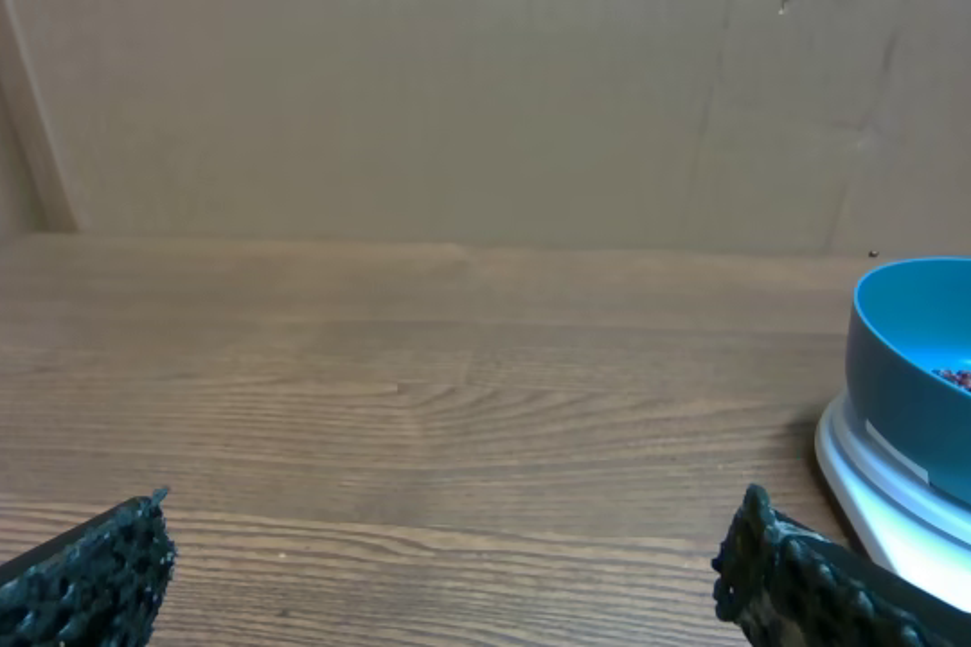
1. How far do the fingertips need to slide left or right to match up with the white scale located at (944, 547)? [centimeters]
21.7 centimetres right.
2. Measure the sideways offset of the bowl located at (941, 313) from the jaws. [centimeters]
28.1 centimetres right.
3. What vertical offset, in the gripper frame, lies between the white scale and the gripper's approach axis? [centimeters]
12.9 centimetres down.
4. Along the approach axis only, how far from the fingertips to the bowl? [centimeters]
23.5 centimetres.
